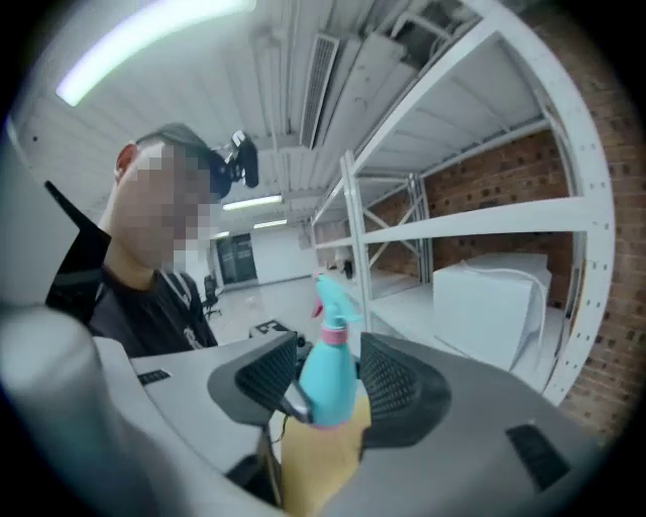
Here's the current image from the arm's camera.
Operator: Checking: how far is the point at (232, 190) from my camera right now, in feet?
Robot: 9.6 feet from the camera.
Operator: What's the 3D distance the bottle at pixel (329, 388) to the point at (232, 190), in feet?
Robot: 12.7 feet or so.
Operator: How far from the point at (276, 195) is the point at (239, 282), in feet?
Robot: ~17.8 feet
